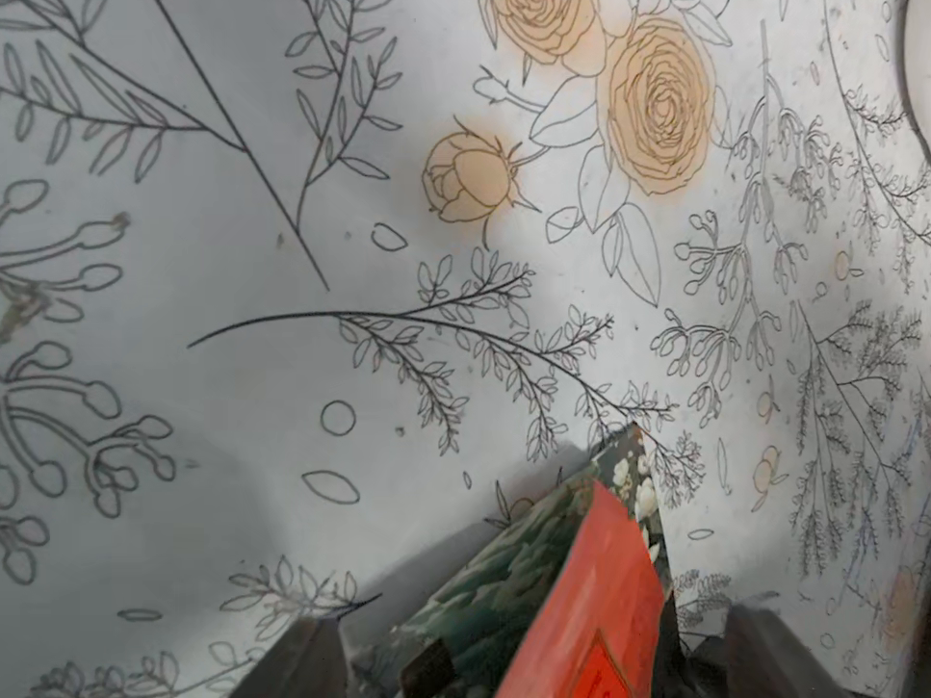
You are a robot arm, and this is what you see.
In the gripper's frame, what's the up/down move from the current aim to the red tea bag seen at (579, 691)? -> down by 0.035 m
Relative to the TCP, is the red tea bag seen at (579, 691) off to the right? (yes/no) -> yes
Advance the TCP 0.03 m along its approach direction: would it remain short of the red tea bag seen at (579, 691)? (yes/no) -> no
